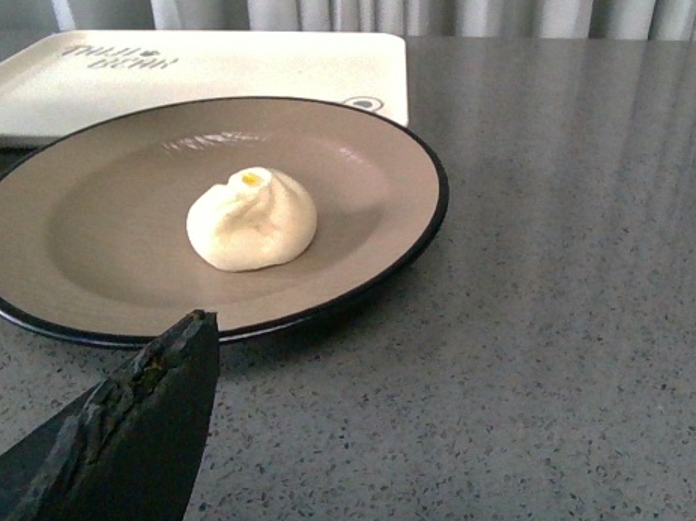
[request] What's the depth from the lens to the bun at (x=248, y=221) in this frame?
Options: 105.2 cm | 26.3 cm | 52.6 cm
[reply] 26.3 cm
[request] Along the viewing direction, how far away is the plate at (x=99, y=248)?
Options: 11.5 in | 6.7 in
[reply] 11.5 in
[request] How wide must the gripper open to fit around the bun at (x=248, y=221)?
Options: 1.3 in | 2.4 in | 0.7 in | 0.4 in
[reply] 2.4 in
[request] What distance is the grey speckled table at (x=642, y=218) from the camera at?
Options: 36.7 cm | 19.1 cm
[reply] 36.7 cm
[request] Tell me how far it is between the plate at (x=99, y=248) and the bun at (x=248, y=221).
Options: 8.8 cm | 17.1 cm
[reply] 8.8 cm
